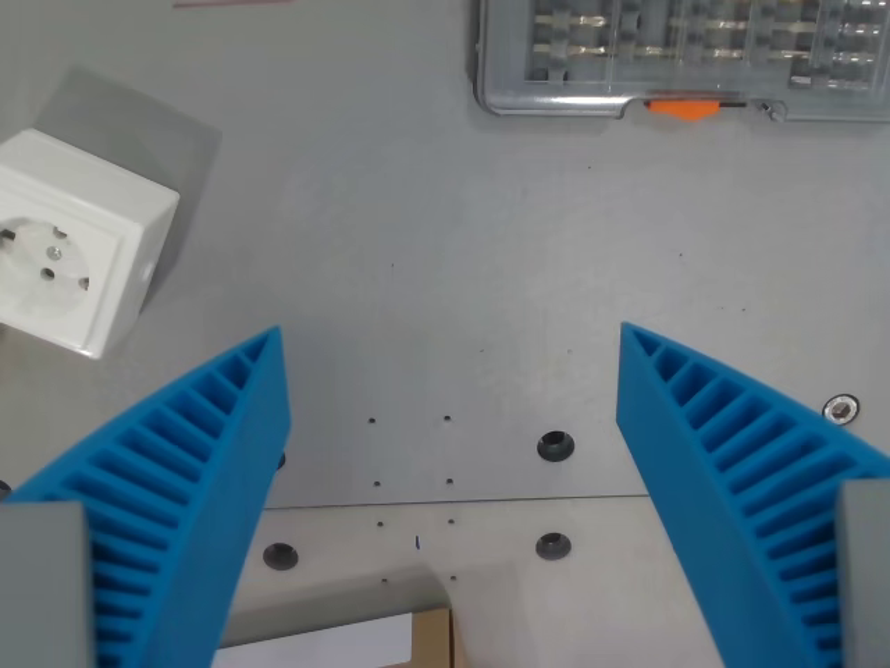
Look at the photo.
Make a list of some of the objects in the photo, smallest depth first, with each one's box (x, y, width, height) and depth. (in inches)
- white power socket: [0, 129, 179, 229], 12.1 in
- clear plastic organizer box: [477, 0, 413, 121], 12.5 in

